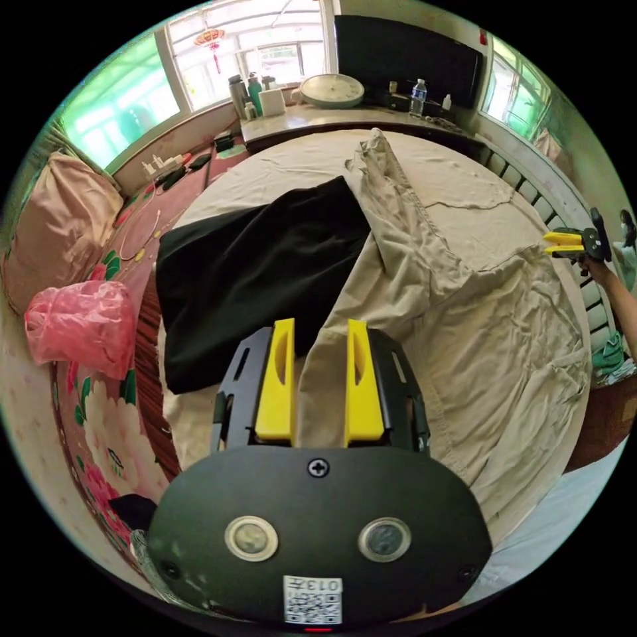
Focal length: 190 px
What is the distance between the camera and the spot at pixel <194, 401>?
About 22.7 cm.

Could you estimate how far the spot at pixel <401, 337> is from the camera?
The depth is 21.4 cm.

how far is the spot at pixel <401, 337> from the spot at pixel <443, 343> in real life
8.0 cm or so.

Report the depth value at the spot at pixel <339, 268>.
Estimated at 22.3 cm.

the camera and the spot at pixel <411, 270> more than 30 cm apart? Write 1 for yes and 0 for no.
0

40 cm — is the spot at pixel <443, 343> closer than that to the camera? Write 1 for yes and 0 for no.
1

